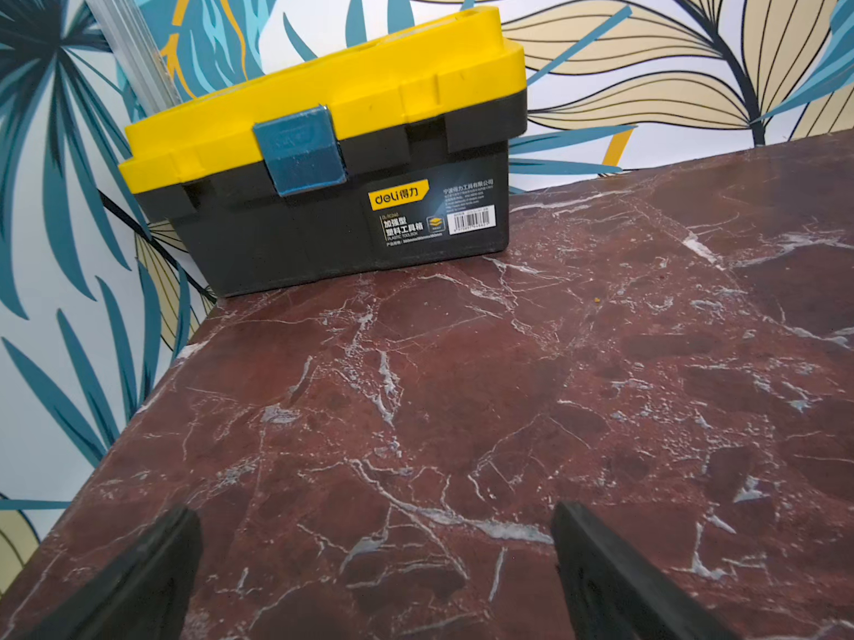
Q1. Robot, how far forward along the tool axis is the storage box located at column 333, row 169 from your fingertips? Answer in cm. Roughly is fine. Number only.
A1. 26

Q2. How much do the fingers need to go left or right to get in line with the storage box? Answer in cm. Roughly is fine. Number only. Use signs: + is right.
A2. -3

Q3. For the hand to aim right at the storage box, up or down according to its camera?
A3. up

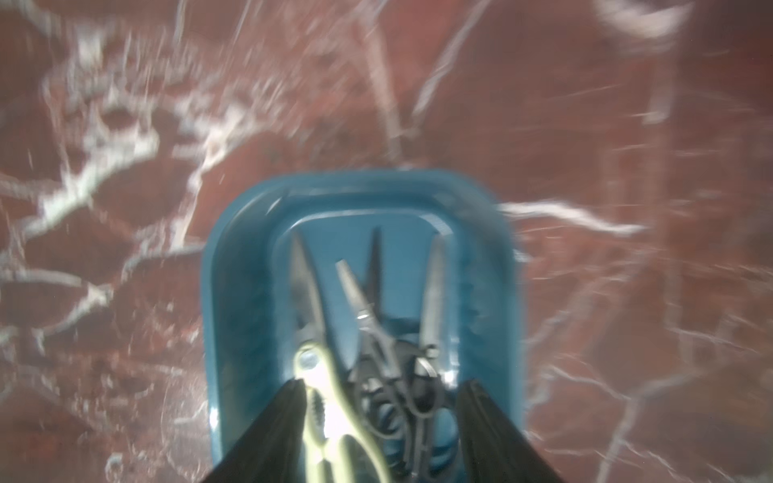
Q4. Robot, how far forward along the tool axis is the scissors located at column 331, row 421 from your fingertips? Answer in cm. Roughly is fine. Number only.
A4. 6

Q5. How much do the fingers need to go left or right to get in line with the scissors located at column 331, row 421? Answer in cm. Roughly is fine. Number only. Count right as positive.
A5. -4

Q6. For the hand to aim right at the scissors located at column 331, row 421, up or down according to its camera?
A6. down

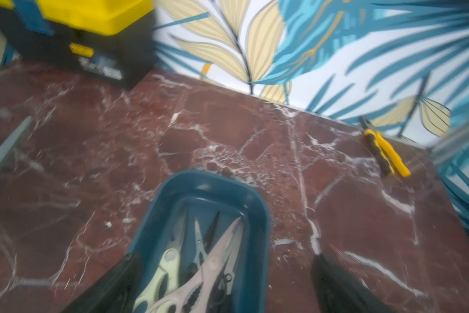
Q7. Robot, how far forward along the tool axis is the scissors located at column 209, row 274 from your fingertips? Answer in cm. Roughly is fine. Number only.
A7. 9

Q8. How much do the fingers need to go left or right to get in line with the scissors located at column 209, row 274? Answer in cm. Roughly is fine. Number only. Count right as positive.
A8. -2

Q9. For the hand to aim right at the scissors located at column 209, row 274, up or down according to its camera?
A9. down

